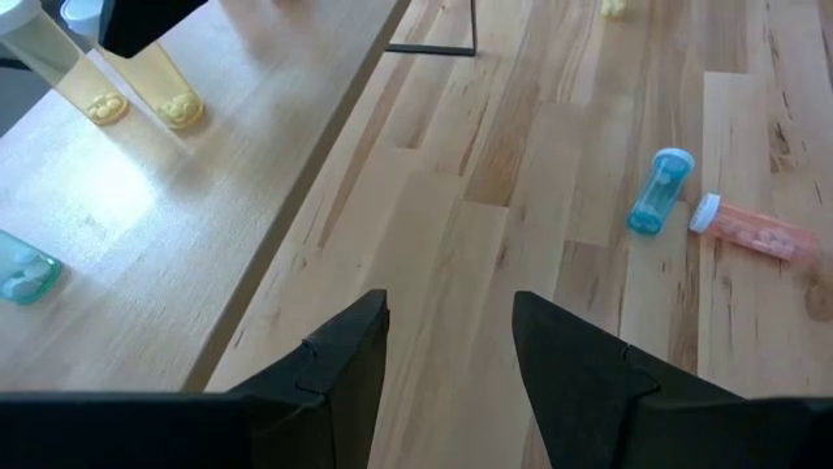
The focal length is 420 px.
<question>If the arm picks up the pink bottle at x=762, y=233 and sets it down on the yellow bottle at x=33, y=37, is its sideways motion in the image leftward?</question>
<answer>yes</answer>
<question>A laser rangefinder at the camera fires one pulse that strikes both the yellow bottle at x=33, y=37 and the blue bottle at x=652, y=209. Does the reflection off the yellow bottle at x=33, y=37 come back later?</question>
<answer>no</answer>
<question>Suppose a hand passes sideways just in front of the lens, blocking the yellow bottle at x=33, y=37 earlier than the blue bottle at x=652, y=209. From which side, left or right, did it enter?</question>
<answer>left</answer>
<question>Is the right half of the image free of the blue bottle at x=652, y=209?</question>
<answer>no</answer>
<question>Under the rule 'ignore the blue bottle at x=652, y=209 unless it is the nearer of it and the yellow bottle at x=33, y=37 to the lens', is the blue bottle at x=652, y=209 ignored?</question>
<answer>yes</answer>
